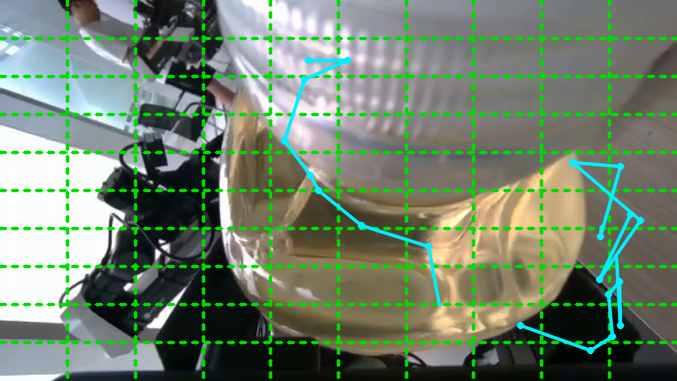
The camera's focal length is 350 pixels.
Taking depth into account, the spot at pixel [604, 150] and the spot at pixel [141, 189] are 59.9 cm apart.
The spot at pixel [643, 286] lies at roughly 29.8 cm from the camera.
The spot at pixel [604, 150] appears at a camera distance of 35.3 cm.
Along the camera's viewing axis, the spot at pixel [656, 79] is 34.0 cm out.
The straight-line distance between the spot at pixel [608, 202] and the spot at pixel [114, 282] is 66.4 cm.
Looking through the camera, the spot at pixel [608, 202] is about 33.6 cm away.
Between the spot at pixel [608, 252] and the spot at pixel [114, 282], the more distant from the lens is the spot at pixel [114, 282].
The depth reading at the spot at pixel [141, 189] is 51.7 cm.
